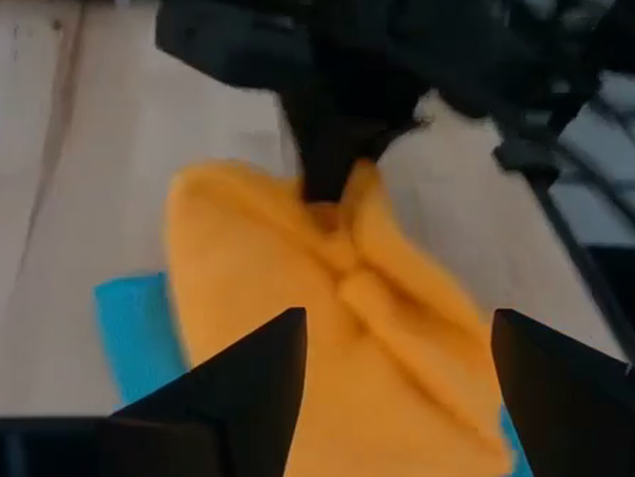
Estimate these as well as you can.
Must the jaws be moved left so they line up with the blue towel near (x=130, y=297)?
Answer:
yep
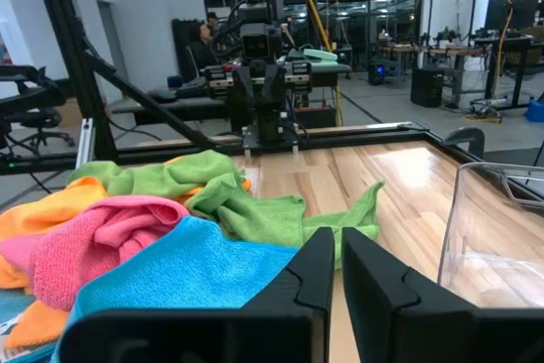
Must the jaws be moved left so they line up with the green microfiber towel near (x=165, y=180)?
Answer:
yep
